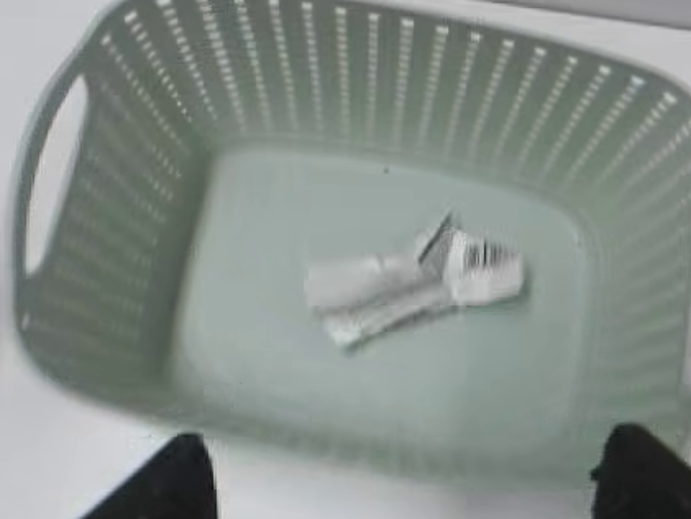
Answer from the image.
[request] In this view, are the fingertips located to the right of the basket located at (102, 211)?
a. Yes
b. No
[reply] a.
[request] Left or right: which way does the waste paper located at (414, 281) travel to reach the basket located at (102, 211) in this shot?
a. left
b. right
[reply] a.
